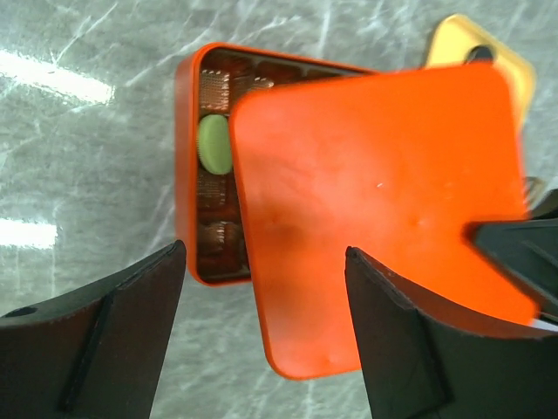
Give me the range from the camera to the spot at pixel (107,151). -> Around 26.7 cm.
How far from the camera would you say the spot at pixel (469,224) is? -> It's roughly 21.1 cm from the lens.
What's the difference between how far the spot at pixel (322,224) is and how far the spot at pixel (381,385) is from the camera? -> Roughly 9.9 cm farther from the camera.
